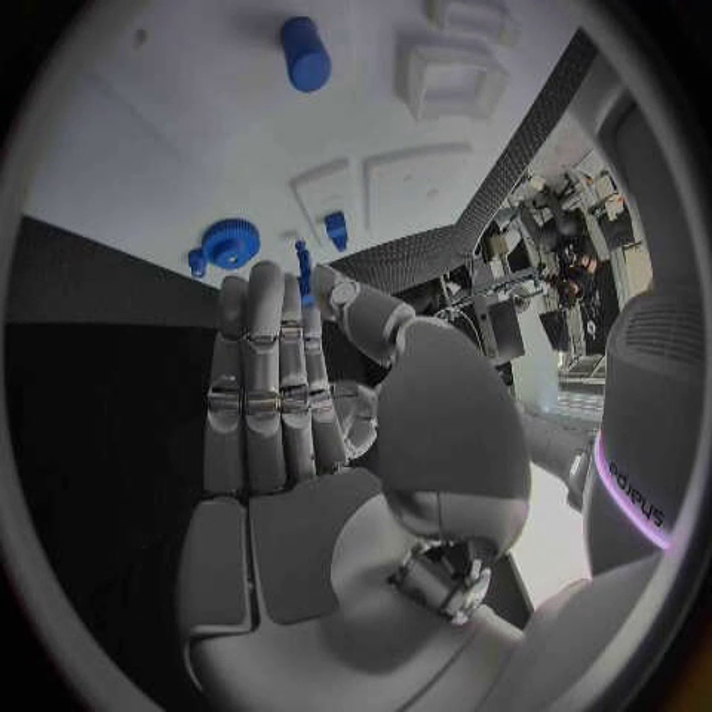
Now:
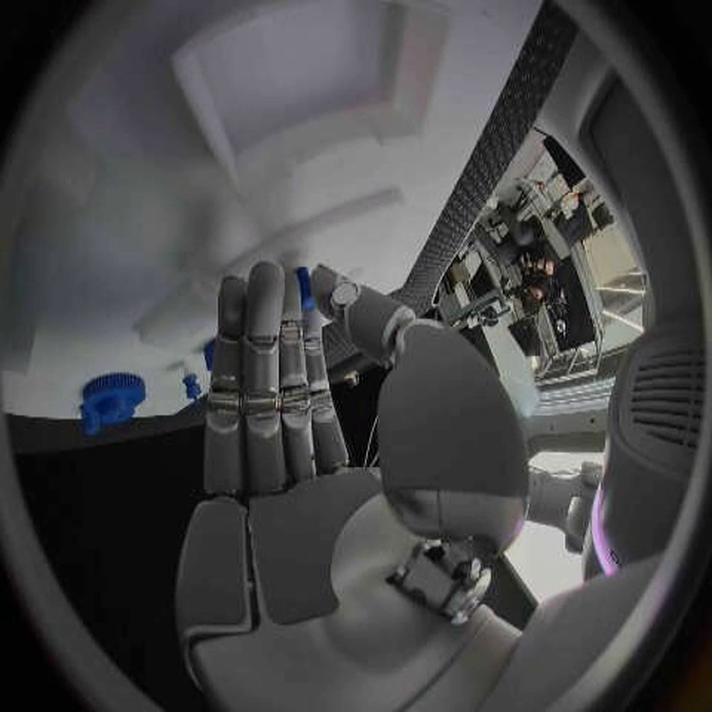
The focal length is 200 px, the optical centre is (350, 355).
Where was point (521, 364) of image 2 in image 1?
[547, 355]
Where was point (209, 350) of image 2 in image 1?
[329, 220]
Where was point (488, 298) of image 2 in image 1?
[523, 276]
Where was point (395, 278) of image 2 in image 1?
[452, 213]
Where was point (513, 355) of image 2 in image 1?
[541, 344]
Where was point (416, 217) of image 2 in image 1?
[475, 167]
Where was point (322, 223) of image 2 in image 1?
[427, 153]
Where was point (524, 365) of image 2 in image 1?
[549, 358]
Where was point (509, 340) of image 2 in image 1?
[539, 328]
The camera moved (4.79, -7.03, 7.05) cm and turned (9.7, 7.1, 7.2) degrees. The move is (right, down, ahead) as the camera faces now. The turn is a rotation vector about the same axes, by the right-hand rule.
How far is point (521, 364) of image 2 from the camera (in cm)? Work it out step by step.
Match in image 1: (547, 355)
Lens distortion: too large to triangulate
Depth ≈ 276.4 cm
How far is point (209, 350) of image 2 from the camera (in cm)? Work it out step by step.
Match in image 1: (329, 220)
Lens distortion: too large to triangulate
Depth ≈ 12.8 cm
